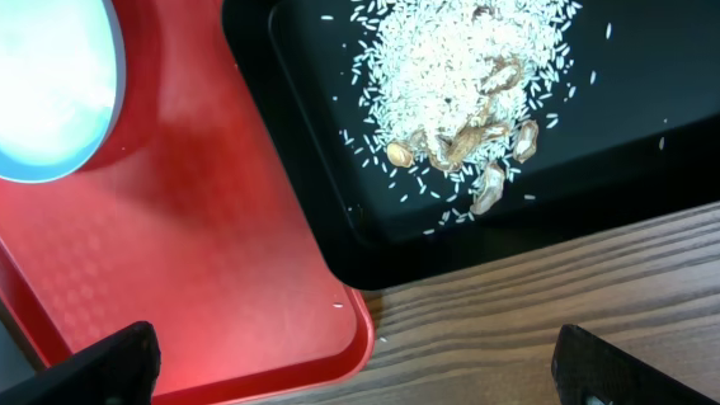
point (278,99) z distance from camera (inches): 9.4
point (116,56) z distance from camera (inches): 9.6
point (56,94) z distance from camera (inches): 11.1
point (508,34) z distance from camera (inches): 8.5
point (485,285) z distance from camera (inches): 10.8
